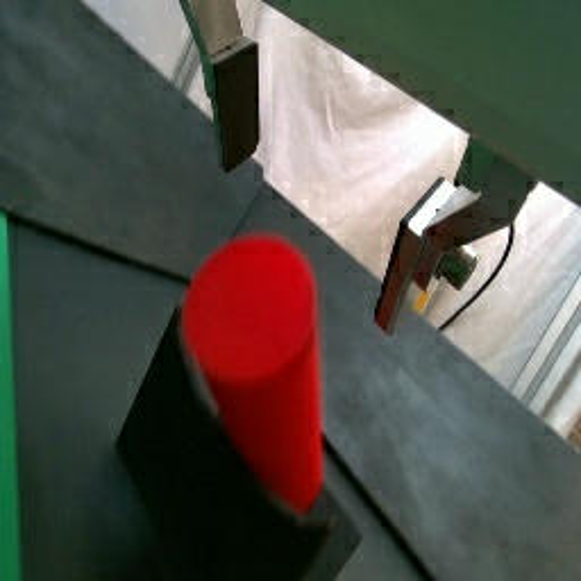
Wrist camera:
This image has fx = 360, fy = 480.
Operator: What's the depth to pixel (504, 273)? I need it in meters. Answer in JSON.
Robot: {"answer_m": 0.518}
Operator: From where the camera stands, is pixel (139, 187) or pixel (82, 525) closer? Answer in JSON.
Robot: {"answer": "pixel (82, 525)"}
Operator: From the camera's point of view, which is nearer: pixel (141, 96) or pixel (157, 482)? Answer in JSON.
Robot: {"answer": "pixel (157, 482)"}
